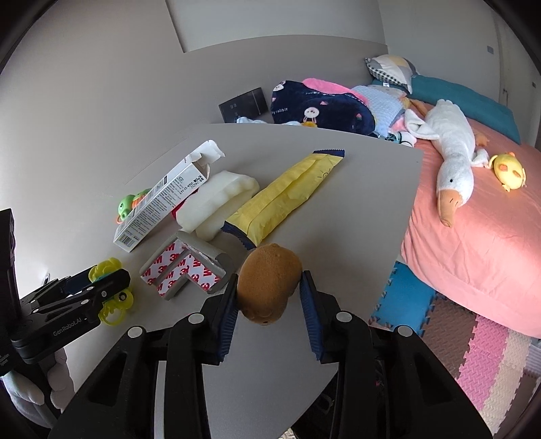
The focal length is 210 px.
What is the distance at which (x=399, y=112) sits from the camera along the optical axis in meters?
0.670

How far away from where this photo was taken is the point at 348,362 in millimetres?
52

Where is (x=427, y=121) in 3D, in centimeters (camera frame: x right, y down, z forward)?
(70.9, -48.1, 64.4)

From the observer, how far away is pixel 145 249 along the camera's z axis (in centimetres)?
21.2

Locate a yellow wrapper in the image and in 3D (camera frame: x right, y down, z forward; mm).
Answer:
(291,196), at (19, -28, 186)

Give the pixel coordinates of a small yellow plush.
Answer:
[509,171]

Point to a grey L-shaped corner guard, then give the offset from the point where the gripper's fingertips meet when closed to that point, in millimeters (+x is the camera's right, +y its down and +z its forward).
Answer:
(184, 270), offset (-72, -1, 30)

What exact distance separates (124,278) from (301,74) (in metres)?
0.867

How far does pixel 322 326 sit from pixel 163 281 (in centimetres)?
14.2

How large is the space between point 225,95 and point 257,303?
565 mm

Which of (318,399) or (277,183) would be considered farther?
(277,183)

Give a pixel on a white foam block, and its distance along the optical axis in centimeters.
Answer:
(216, 203), 18.2 centimeters

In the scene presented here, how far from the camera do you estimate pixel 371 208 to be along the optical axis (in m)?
0.175

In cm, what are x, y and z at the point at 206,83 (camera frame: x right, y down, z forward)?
(-16.4, -37.1, 42.4)

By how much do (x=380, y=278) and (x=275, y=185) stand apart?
0.120m

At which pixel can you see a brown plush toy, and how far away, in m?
[269,287], 0.104 m

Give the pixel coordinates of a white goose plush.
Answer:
(453, 152)

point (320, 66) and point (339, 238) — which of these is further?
point (320, 66)

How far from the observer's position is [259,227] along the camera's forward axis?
0.167 meters

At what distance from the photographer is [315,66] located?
2.304ft

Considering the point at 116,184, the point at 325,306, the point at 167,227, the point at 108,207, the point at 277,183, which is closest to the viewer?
the point at 325,306

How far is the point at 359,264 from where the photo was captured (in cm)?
14.4

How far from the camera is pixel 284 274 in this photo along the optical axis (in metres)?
0.107
